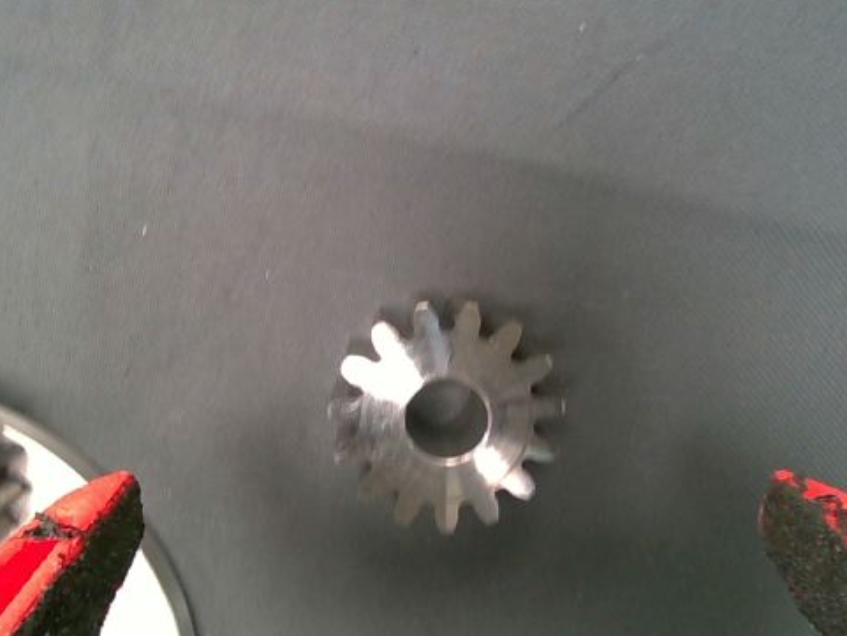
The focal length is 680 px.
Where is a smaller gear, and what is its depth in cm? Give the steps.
Pixel: (442, 414)
Edge pixels: (427, 504), (469, 302)
Size in the image = √((469 − 427)² + (504 − 302)²) = 206 px
Real size ≈ 3.8 cm
Distance = focal length × real size ÷ size in the image = 680 × 3.8 ÷ 206 = 12.5 cm
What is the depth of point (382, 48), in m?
0.137
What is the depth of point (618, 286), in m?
0.144
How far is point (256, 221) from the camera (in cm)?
14.1
